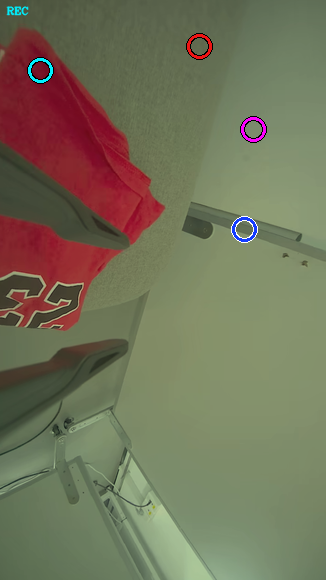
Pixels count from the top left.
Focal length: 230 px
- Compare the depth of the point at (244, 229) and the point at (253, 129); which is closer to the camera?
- The point at (253, 129)
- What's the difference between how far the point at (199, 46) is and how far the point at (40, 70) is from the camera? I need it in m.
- About 0.093 m
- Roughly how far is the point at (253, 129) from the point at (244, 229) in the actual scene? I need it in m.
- About 0.188 m
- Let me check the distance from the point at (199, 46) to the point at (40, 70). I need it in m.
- About 0.195 m
